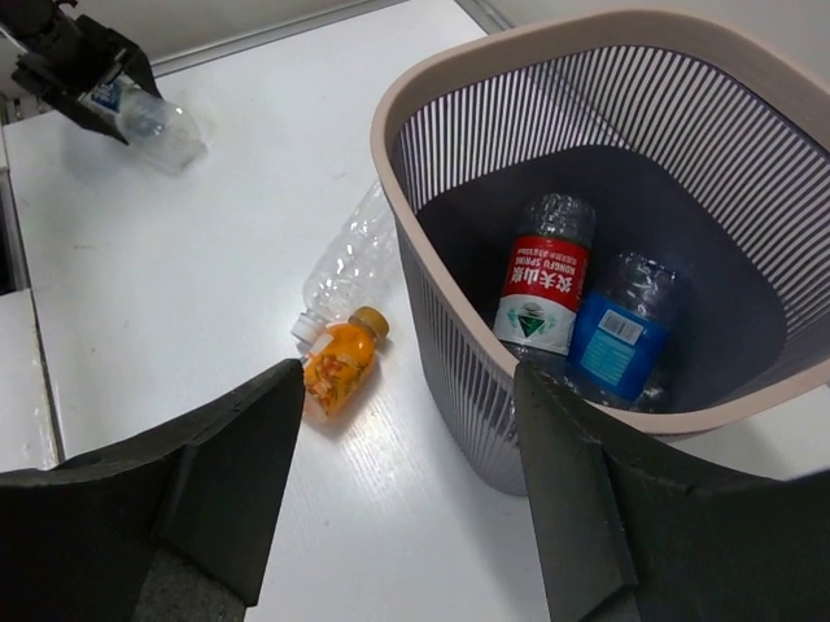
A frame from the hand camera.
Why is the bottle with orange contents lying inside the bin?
It isn't inside the bin; it's lying on the surface beside it.
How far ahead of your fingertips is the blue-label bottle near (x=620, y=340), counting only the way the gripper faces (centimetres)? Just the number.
15.7
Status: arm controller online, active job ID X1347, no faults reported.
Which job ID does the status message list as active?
X1347
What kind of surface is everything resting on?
A smooth white surface
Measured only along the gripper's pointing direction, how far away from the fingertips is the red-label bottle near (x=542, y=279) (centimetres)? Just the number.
19.6
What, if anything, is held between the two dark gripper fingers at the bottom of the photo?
Nothing
